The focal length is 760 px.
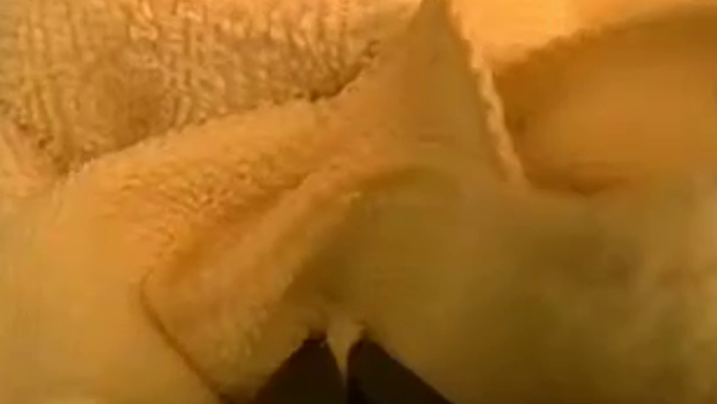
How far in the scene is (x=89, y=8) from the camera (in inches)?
4.01

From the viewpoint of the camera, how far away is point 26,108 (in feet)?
0.342

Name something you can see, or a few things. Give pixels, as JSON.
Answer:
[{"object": "yellow towel", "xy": [295, 213]}]

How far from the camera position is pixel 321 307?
0.104m

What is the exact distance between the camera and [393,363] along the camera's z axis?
9.5 centimetres

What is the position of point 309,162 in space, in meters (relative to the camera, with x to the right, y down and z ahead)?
(-0.007, -0.006, 0.108)

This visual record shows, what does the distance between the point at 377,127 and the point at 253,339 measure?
34mm

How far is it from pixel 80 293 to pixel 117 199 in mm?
14

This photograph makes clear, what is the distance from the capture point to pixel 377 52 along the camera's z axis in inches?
4.35

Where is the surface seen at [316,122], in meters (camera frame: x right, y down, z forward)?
(-0.006, -0.011, 0.108)

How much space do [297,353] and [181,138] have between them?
1.33 inches

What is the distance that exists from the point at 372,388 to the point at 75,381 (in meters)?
0.040

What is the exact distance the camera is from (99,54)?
0.104 m

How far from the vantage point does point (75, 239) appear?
98 millimetres

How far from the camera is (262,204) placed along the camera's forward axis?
4.20 inches
